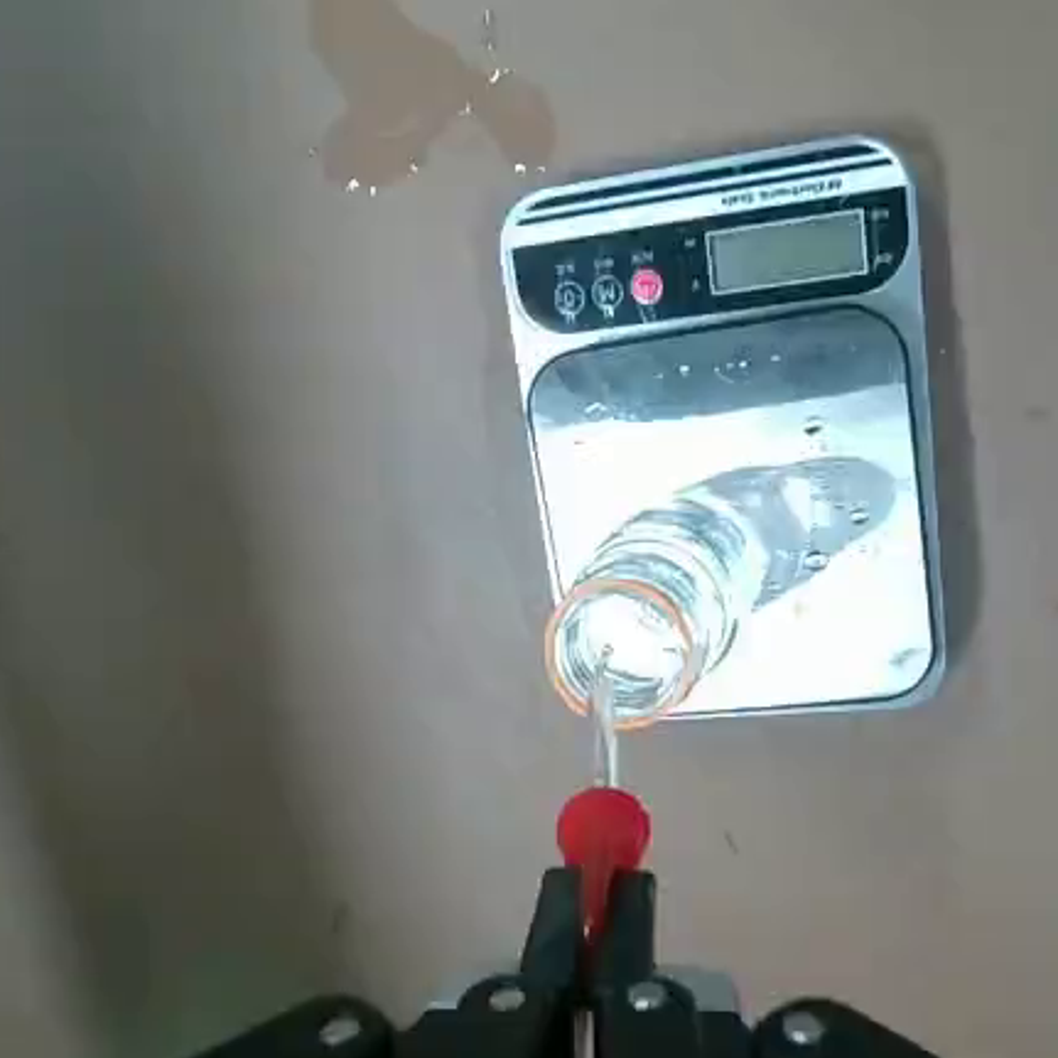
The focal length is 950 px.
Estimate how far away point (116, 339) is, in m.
0.41
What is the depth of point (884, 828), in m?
0.40
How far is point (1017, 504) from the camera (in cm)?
35.3
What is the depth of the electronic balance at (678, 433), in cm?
33.7
